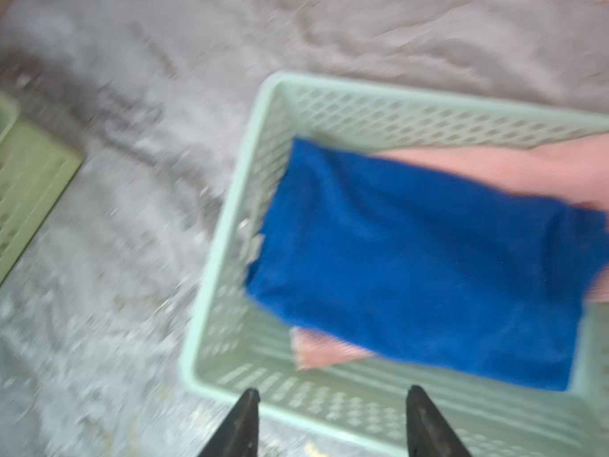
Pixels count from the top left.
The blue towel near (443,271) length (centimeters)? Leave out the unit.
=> 26.9
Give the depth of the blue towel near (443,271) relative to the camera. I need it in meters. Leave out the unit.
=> 0.259
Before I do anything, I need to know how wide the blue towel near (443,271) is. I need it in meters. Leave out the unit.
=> 0.161
